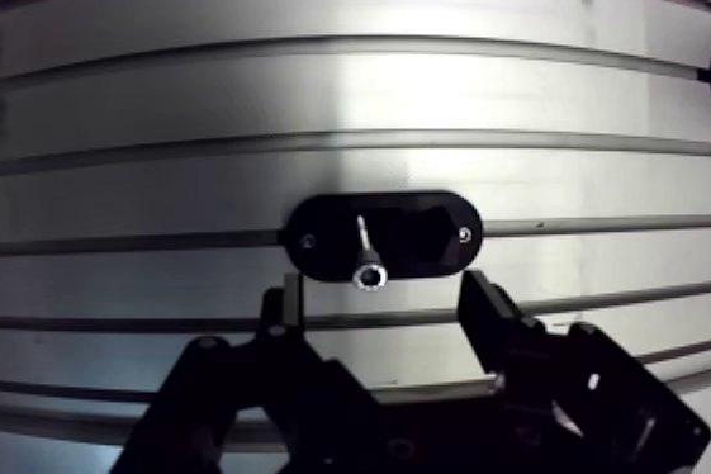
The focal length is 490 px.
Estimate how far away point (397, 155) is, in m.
0.246
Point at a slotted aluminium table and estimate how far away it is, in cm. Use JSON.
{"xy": [145, 110], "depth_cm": 24.1}
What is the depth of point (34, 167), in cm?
25.3
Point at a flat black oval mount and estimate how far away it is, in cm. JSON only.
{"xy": [423, 238], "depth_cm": 23.4}
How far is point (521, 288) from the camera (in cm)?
26.2
